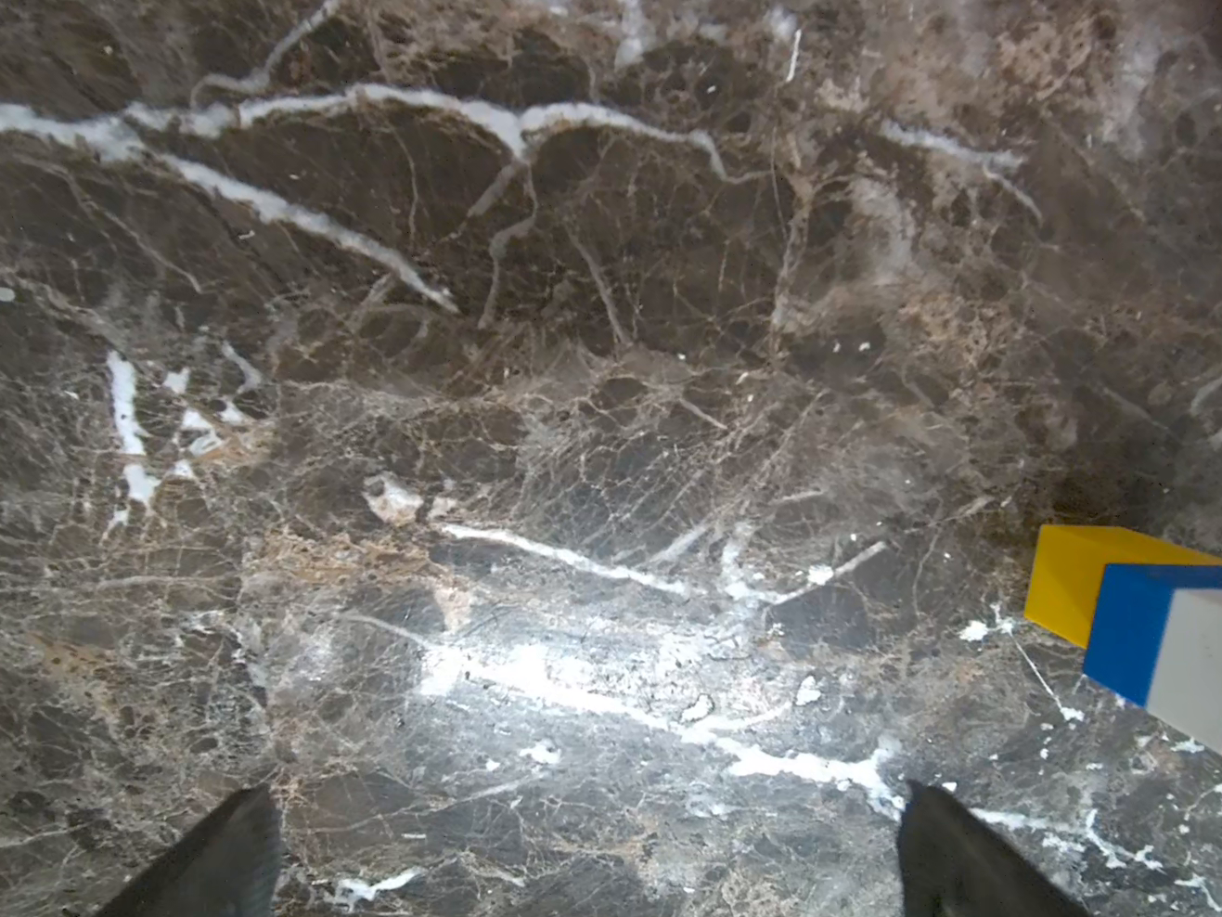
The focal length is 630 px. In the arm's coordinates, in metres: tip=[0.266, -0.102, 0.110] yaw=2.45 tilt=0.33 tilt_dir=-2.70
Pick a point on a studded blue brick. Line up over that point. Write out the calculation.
Studded blue brick: pixel (1135, 599)
Spot straight below the gripper: (540, 590)
Gap right in the image ≈ 0.158 m
Gap up in the image ≈ 0.006 m
Image right, in the arm's axes = (cos(yaw), sin(yaw)) = (cos(2.45), sin(2.45)) = (-0.770, 0.638)
Image up, in the arm's axes = (-sin(yaw), cos(yaw)) = (-0.638, -0.770)
Move = gap right × image right + gap up × image up = 0.158 × (-0.770, 0.638) + 0.006 × (-0.638, -0.770) = (-0.125, 0.096) m
Target = tip + move = (0.266, -0.102) + (-0.125, 0.096) = (0.141, -0.006) m
Length of the move = √((-0.125)² + 0.096²) = 0.158 m
Lined up before moving (within 0.02 m)? 0.158 ≥ 0.02, so no
